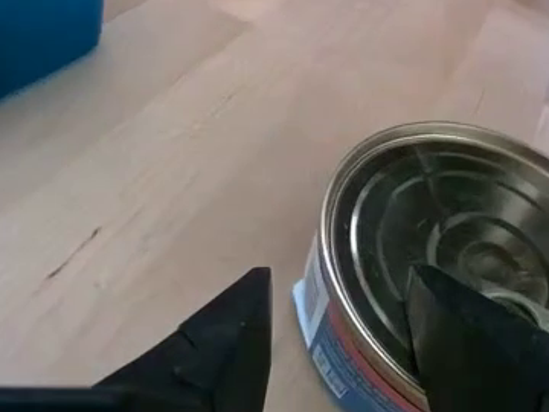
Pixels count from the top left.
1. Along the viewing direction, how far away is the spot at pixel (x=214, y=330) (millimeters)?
75 millimeters
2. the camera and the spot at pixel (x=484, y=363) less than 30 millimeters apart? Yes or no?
no
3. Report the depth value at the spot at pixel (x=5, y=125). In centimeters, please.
20.7 centimeters
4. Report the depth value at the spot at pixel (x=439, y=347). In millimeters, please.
88 millimeters
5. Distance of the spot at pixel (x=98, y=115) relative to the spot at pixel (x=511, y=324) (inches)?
7.6 inches
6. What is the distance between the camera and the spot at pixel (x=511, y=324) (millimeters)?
76 millimeters
